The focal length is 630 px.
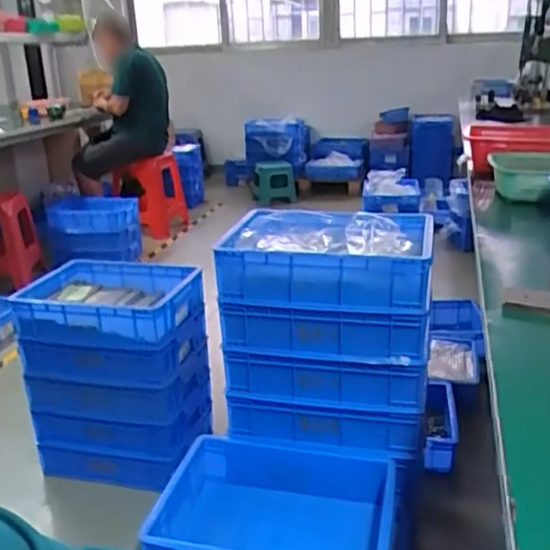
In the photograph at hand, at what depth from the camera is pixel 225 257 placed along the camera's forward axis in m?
1.185

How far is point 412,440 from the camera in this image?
1.223m

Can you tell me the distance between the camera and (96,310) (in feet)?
4.804

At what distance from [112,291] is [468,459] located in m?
1.095

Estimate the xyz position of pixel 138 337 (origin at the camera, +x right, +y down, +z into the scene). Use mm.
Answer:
(-316, 144, 1467)

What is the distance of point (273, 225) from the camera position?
1.346 m

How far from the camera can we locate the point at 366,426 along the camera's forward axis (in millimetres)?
1235

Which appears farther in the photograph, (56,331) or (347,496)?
(56,331)

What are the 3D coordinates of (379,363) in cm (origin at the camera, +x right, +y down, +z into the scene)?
(19.5, 16.5, 118.2)

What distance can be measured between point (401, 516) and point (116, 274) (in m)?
0.950

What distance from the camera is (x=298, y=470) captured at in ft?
4.181

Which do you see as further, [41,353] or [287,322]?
[41,353]

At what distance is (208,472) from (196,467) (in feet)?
0.092

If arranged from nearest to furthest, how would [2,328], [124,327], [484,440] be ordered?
[124,327], [484,440], [2,328]

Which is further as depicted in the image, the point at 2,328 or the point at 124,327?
the point at 2,328

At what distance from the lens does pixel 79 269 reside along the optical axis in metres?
1.697

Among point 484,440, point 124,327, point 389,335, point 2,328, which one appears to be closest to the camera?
point 389,335

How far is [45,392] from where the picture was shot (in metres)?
1.597

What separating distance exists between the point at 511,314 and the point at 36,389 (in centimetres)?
122.3

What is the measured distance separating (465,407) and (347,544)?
695 mm

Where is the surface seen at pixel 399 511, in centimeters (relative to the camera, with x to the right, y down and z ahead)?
(24.7, 46.6, 124.9)

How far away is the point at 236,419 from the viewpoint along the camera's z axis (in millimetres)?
1298

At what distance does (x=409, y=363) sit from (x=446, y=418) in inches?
26.29
